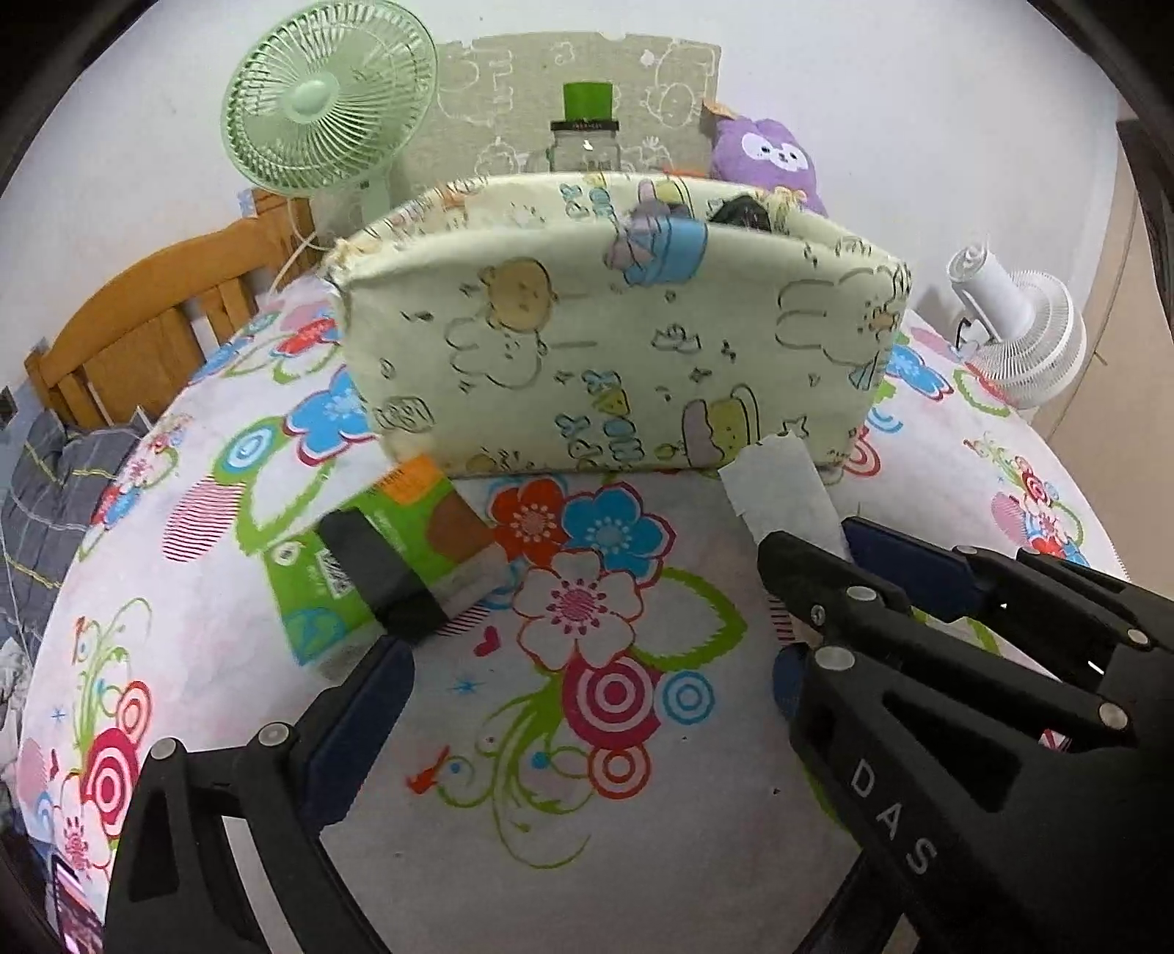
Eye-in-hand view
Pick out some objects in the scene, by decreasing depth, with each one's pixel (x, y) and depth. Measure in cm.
1. purple plush toy: [764, 154], 38.0 cm
2. glass jar: [578, 145], 34.8 cm
3. cartoon fabric storage basket: [609, 321], 12.6 cm

